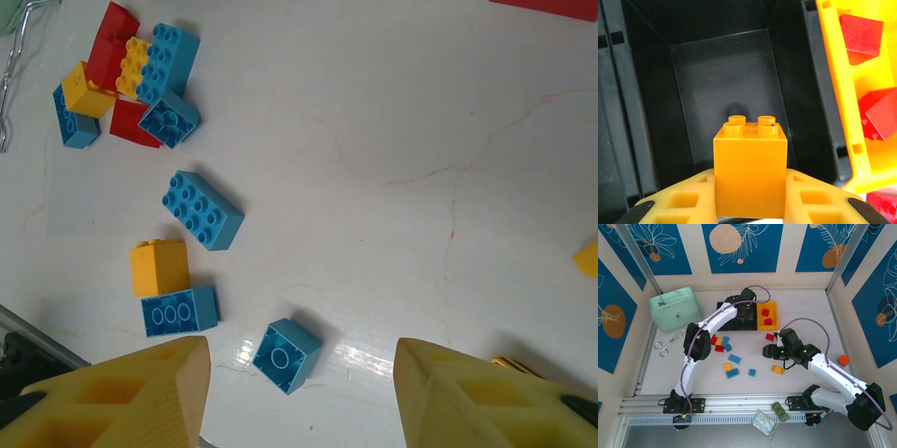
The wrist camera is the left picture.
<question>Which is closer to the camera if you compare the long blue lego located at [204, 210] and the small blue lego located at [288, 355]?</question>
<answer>the small blue lego</answer>
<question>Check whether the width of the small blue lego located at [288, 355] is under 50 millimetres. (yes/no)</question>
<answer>yes</answer>
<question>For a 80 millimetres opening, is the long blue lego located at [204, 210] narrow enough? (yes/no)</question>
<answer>yes</answer>
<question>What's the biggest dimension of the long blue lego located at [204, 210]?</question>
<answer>about 65 millimetres</answer>
